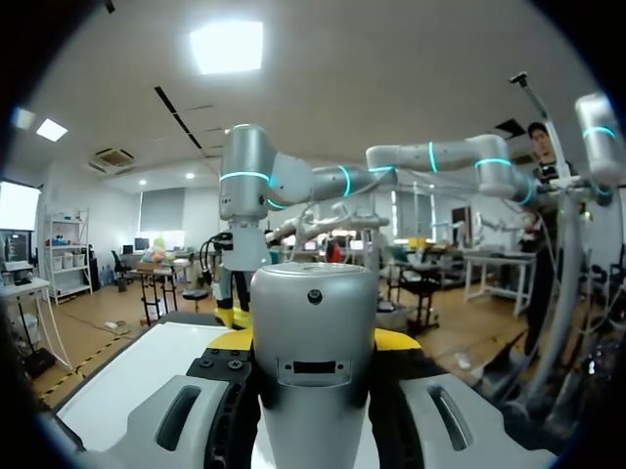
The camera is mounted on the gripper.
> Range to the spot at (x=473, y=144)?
About 42.7 centimeters.
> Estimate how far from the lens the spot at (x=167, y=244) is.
About 407.6 centimeters.
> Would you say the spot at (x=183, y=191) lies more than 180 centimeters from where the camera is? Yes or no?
Yes.
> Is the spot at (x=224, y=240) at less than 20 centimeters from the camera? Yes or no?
No.
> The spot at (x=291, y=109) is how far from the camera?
About 224.6 centimeters.
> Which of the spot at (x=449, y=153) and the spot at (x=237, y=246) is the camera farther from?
The spot at (x=449, y=153).
